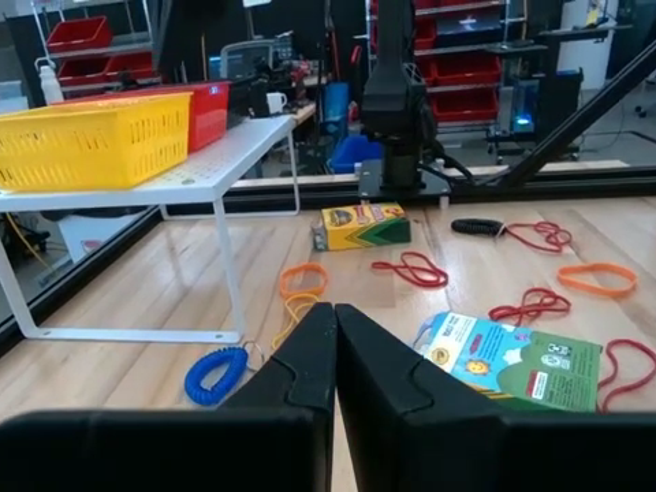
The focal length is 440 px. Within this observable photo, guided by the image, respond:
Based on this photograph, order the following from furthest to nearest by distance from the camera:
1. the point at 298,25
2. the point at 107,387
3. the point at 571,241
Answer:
the point at 298,25
the point at 571,241
the point at 107,387

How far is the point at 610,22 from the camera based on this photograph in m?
3.306

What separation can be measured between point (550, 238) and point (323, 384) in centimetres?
50.3

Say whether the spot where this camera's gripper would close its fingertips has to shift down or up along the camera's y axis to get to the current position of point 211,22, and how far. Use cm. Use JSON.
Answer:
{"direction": "up", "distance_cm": 19.8}

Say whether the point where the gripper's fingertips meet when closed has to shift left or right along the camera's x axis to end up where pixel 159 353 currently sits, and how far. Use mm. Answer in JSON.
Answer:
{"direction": "left", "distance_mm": 142}

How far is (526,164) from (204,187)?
1.529ft

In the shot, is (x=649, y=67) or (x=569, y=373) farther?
(x=649, y=67)

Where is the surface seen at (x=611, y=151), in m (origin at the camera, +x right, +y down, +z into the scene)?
(2.084, -0.701, 3.420)

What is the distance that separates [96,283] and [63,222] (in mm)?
1537

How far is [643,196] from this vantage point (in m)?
0.604

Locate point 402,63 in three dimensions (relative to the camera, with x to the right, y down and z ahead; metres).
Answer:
(0.092, -0.228, 0.562)

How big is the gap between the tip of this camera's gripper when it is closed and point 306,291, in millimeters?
323

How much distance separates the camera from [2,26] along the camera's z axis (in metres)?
4.174

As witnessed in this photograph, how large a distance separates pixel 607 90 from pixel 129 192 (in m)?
0.563

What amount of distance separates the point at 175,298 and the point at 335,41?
355.5 centimetres

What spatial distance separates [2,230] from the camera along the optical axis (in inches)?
93.09

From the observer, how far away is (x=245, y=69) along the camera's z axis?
2.540 meters

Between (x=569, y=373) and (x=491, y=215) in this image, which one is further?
(x=491, y=215)

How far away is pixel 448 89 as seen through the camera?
11.753 feet

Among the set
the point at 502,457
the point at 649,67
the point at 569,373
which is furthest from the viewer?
the point at 649,67

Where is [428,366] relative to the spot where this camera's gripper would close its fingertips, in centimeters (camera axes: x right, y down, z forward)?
(1.5, 0.0, -3.7)

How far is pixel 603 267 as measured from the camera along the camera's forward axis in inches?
17.18

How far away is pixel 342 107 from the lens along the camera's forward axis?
333.4 centimetres

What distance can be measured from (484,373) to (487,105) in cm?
375.0

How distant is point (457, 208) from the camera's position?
0.612m

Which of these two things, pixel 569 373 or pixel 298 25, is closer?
pixel 569 373

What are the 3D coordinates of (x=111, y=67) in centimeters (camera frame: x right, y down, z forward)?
(-197.4, -162.4, 388.3)
